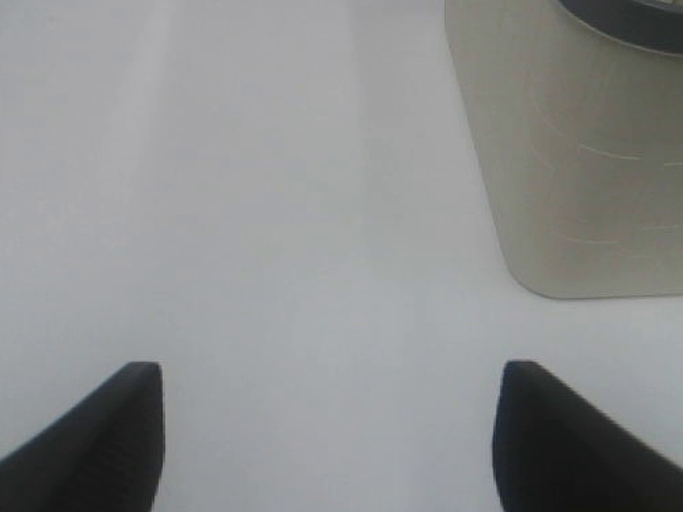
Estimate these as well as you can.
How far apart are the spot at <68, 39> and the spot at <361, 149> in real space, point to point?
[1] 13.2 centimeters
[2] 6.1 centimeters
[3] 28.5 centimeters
3
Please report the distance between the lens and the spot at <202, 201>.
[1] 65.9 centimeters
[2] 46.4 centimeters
2
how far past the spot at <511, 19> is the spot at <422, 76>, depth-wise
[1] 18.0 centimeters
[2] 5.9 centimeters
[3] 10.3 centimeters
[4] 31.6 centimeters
1
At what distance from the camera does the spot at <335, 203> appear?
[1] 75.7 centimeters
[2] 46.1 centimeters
2
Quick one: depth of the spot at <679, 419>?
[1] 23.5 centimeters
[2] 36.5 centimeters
2
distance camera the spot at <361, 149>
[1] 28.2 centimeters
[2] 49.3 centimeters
2
